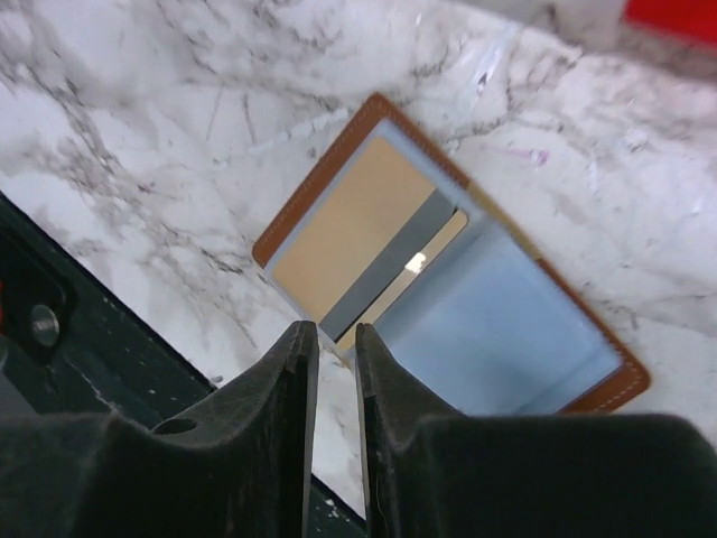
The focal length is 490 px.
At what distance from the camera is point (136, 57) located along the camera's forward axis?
27.7 centimetres

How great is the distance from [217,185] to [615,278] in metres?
0.196

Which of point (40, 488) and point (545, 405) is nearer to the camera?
point (40, 488)

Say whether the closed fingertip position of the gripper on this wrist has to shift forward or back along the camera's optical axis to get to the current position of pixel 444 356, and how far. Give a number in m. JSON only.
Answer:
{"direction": "forward", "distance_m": 0.056}

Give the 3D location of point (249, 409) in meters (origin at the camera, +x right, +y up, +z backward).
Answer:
(-0.018, -0.024, -0.081)

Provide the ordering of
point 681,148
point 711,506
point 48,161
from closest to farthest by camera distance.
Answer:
point 711,506
point 681,148
point 48,161

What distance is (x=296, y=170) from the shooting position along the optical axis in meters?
0.240

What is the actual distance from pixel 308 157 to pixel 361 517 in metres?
0.185

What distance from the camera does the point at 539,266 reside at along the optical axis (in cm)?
19.6

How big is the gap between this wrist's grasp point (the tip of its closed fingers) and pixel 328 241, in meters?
0.083

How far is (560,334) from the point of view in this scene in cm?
18.1

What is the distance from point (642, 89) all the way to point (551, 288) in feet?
0.256

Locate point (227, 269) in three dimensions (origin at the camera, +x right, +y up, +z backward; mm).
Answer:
(-72, 0, -267)

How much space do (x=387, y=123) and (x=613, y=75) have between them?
8.7cm

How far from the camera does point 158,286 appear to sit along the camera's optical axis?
0.292 meters

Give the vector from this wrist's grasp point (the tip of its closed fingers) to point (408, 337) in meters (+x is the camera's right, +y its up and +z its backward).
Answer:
(0.029, -0.010, -0.063)

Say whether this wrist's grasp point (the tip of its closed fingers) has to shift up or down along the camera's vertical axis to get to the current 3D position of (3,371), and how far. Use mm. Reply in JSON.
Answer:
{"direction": "down", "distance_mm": 61}

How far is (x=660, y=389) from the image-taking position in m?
0.183

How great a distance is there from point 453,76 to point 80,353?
300mm

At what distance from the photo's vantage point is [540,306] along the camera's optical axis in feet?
0.607

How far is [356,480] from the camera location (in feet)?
0.813

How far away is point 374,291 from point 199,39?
16.4 cm

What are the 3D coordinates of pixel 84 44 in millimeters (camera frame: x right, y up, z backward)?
(-168, 138, -293)

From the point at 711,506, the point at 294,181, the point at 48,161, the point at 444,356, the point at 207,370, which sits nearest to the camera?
the point at 711,506

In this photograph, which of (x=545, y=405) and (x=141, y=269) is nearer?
(x=545, y=405)

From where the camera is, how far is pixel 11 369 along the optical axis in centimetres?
36.9
